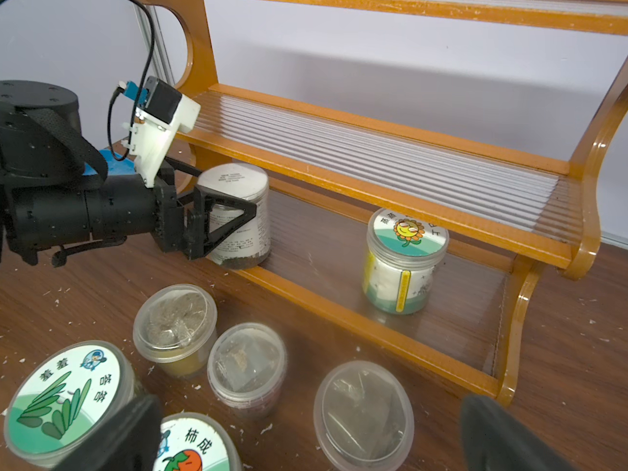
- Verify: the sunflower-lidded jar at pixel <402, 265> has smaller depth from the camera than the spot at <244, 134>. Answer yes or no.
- yes
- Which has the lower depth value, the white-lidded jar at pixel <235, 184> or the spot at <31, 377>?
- the spot at <31, 377>
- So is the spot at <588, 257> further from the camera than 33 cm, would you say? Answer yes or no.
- no
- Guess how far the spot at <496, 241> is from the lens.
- 27.9 cm
